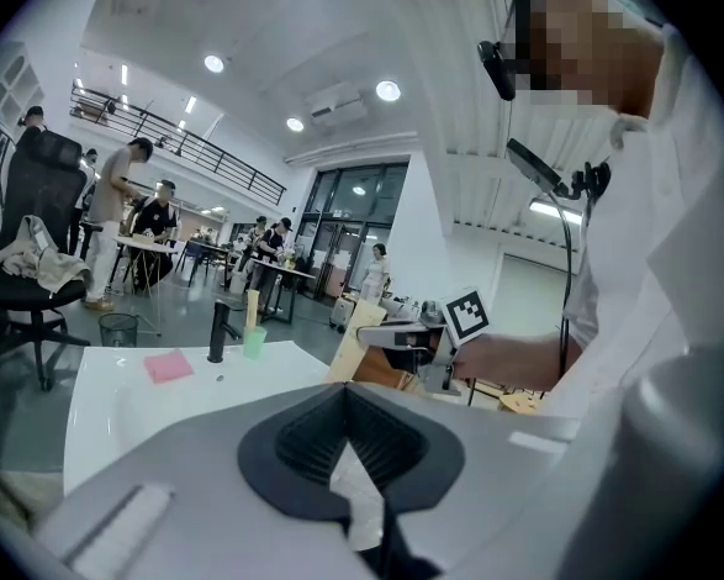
- depth reading for the point at [189, 180]: 11.5 feet
- camera depth of the point at [518, 317]: 9.8 feet
- shallower of the point at [221, 149] and the point at [510, 348]: the point at [510, 348]
- range to the point at [475, 174]: 6.5 feet
